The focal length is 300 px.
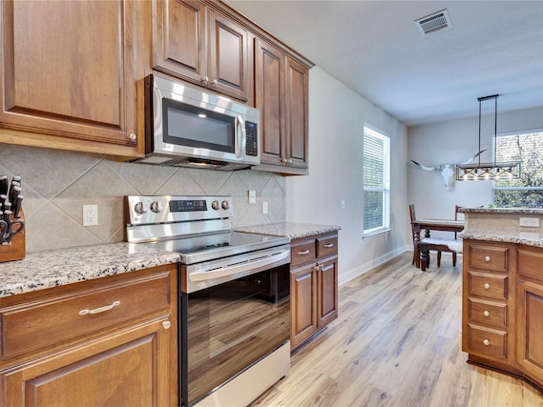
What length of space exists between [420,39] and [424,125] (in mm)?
3640

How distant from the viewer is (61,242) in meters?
1.56

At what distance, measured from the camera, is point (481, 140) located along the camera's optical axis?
526 cm

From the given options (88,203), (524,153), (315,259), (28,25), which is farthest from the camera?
(524,153)

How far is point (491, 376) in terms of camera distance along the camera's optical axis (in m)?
1.93

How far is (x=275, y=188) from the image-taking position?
9.27 feet

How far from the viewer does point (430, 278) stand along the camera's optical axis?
4.09 metres

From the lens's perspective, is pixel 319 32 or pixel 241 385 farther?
pixel 319 32

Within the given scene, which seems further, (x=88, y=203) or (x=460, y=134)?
(x=460, y=134)

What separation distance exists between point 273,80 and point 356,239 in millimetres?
2741

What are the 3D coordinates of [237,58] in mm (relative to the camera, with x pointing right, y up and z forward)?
(-228, 978, 2015)

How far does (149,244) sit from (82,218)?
361mm

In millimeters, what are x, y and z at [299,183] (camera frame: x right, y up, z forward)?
(302, 215, 3174)

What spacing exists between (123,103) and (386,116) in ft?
15.5

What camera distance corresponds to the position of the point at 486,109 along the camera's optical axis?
4.80 metres

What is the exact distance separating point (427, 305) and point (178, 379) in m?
2.75

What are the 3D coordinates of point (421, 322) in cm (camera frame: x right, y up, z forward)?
(142, -113, 275)

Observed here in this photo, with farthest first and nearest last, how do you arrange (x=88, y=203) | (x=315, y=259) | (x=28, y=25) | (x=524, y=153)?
1. (x=524, y=153)
2. (x=315, y=259)
3. (x=88, y=203)
4. (x=28, y=25)

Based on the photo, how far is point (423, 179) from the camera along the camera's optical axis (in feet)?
19.6

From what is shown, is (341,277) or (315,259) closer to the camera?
(315,259)

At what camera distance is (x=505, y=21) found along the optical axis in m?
2.45

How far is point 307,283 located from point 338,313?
881mm

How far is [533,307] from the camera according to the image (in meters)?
1.74
